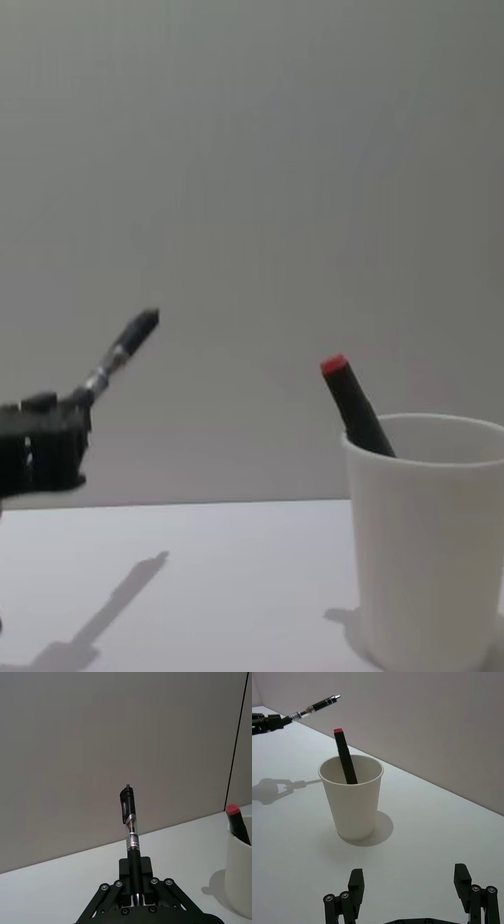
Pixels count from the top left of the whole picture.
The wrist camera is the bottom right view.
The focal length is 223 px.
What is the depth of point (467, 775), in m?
0.46
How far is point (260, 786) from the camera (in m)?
0.47
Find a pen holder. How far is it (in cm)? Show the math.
Position in the image: (355, 803)
Endpoints: (326, 793), (378, 801)
Apparent size = √((378 − 326)² + (801 − 793)²) = 53 px
True size ≈ 7.5 cm
Depth = focal length × true size / apparent size = 223 × 7.5 / 53 = 31.6 cm
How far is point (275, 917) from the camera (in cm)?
26.6
